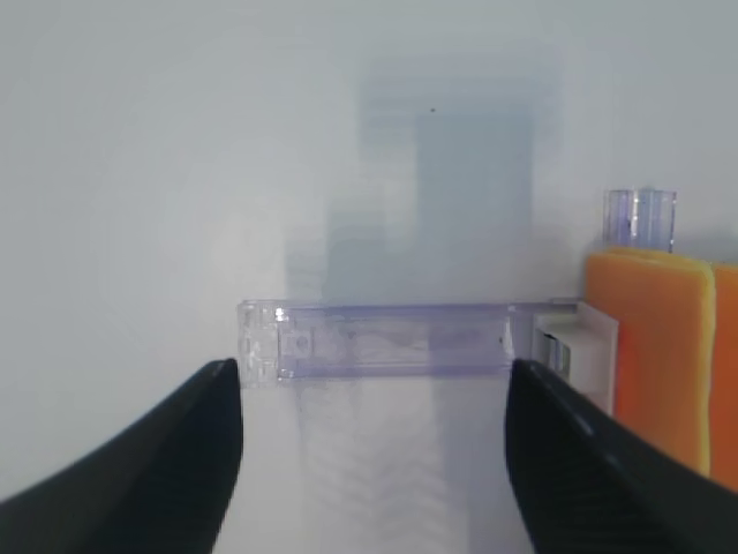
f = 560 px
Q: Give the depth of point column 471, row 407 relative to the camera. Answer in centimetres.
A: ~26.7 centimetres
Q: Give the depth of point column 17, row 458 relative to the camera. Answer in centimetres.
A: ~26.4 centimetres
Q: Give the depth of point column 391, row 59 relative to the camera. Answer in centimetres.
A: ~24.7 centimetres
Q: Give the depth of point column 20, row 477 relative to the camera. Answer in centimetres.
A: ~26.5 centimetres
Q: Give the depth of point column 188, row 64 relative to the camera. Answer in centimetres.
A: ~24.5 centimetres
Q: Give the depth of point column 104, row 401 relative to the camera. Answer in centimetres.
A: ~26.2 centimetres
